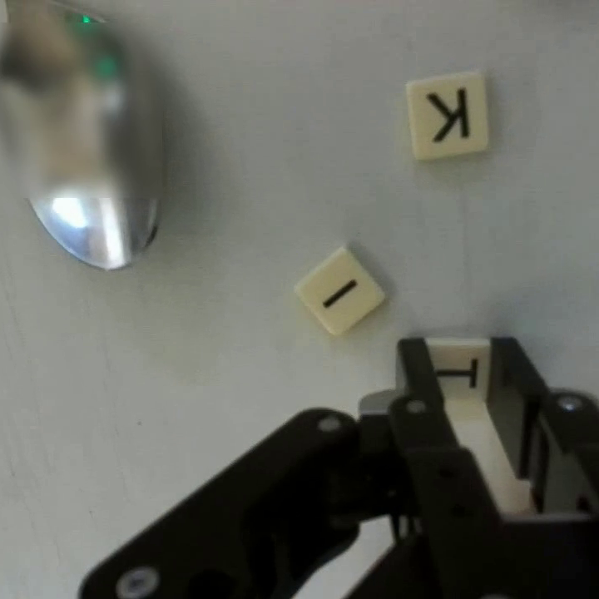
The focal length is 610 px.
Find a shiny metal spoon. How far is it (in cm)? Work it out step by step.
Pixel: (77, 117)
Opposite edges: (15, 162), (156, 105)
Apparent size = √((156 - 15)² + (162 - 105)²) = 152 px
True size ≈ 3.5 cm
Depth = focal length × true size / apparent size = 610 × 3.5 / 152 = 14.0 cm
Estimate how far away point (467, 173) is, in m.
0.15
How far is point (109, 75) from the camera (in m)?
0.13
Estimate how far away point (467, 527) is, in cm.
8.4
